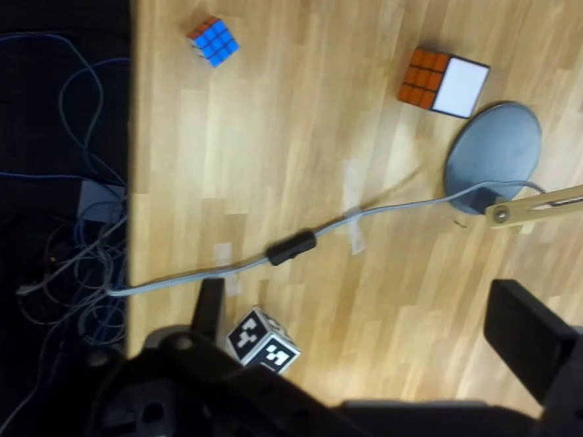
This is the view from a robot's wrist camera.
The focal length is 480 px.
[INFO] the small cube at x=444, y=79 overall length: 77mm
[INFO] estimated depth of the small cube at x=444, y=79: 473mm
